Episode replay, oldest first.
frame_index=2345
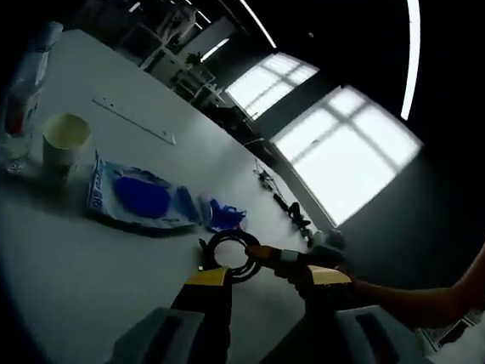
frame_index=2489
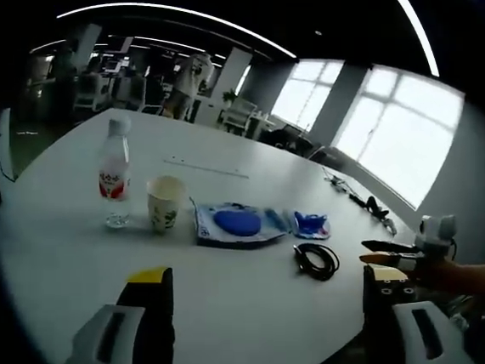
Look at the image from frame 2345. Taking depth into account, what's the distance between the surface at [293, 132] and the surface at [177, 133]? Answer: 96.6 inches
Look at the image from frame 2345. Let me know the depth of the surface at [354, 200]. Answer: 74.2 inches
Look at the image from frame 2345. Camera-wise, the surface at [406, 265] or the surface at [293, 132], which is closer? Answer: the surface at [406, 265]
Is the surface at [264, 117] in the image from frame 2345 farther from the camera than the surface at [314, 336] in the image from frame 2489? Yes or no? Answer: yes
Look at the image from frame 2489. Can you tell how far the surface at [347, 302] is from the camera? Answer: 10.3 inches
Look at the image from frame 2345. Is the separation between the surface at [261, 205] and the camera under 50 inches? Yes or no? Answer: yes
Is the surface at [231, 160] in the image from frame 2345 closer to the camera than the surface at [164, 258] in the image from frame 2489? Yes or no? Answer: no
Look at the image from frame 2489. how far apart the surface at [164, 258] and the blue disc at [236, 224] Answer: 6.5 inches
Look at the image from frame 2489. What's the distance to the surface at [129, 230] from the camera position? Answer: 10.1 inches
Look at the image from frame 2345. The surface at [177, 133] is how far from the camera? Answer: 22.8 inches
